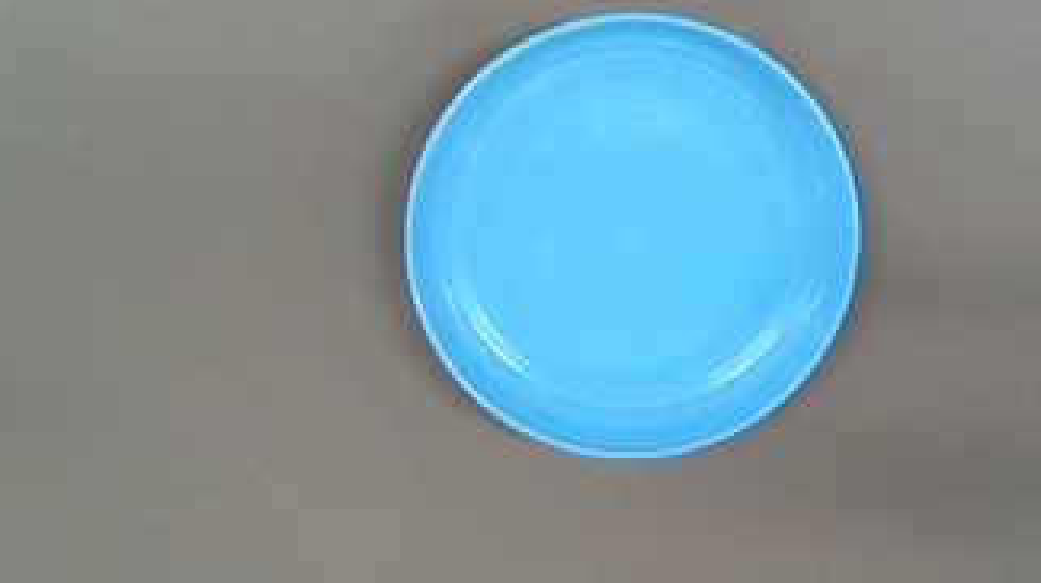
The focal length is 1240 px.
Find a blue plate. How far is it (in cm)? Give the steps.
Position in the image: (635, 193)
Edge pixels: (408, 235), (860, 235)
Size in pixels = 860 - 408 = 452 px
Physical size ≈ 19.8 cm
Depth = focal length * physical size / size in pixels = 1240 * 19.8 / 452 = 54.3 cm
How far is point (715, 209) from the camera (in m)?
0.553
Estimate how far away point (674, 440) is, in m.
0.567
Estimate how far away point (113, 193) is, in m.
0.544
